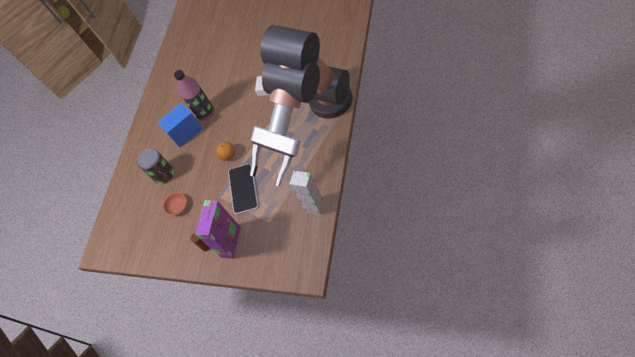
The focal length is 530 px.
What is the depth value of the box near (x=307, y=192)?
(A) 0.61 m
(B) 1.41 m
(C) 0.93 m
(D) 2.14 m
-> B
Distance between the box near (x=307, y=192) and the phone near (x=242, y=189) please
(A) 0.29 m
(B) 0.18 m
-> A
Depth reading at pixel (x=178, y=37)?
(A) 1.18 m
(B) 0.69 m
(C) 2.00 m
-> C
